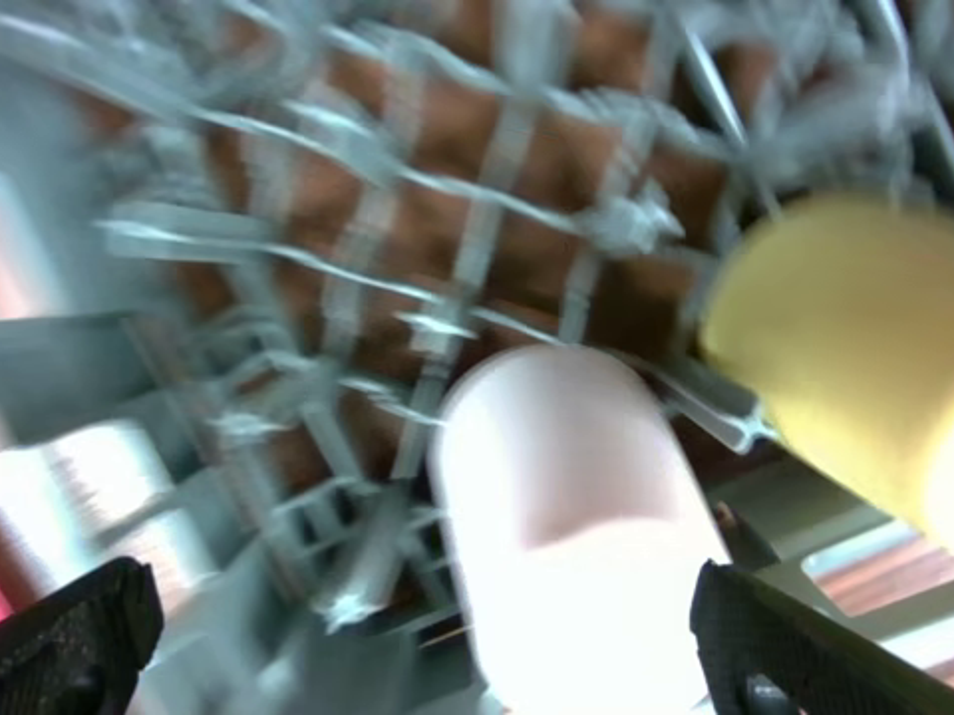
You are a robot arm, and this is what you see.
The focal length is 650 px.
> Keeping the pink cup near (571,519) visible while masking the yellow cup near (909,358), from which side of the image should a card slide in: left or right?
Right
> Suppose a hand passes sideways just in front of the lens, blocking the pink cup near (571,519) earlier than the yellow cup near (909,358). From which side, right or left, did it enter?
Left
